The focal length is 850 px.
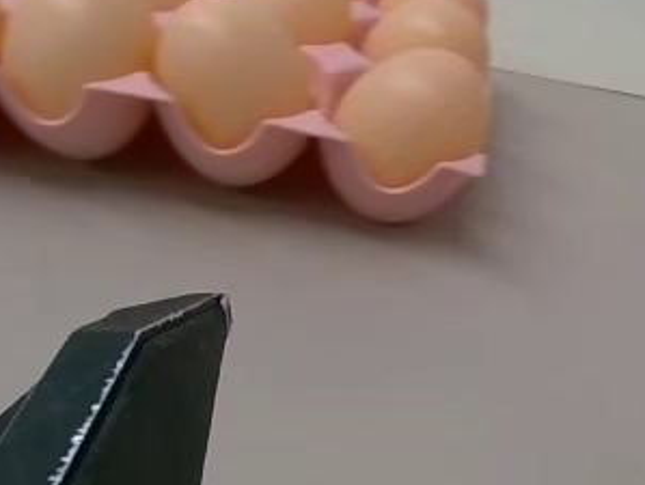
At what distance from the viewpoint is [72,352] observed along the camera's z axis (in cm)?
7.4

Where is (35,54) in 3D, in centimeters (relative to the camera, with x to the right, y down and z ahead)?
(-7.4, -4.9, 23.6)

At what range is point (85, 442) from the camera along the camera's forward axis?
2.54 inches

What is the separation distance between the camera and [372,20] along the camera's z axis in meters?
0.296

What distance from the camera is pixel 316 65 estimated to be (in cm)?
26.2

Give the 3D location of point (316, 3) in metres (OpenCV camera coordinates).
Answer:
(-0.001, -0.076, 0.278)

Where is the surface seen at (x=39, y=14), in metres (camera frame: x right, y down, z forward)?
(-0.076, -0.062, 0.247)

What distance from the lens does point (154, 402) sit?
75mm

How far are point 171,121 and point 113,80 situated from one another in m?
0.021

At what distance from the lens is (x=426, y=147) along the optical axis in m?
0.225

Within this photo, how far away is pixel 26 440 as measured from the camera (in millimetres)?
65

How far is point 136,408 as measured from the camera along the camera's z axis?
71 mm

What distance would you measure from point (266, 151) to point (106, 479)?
171mm

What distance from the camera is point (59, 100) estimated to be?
0.763 ft
